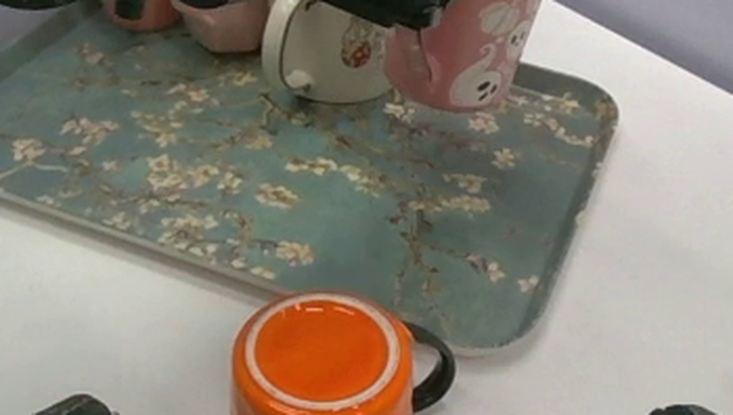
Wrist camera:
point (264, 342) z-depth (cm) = 40.5
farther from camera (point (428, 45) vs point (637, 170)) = point (637, 170)
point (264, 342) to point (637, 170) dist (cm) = 36.0
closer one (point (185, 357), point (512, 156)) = point (185, 357)
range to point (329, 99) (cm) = 68.5
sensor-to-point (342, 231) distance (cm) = 58.0
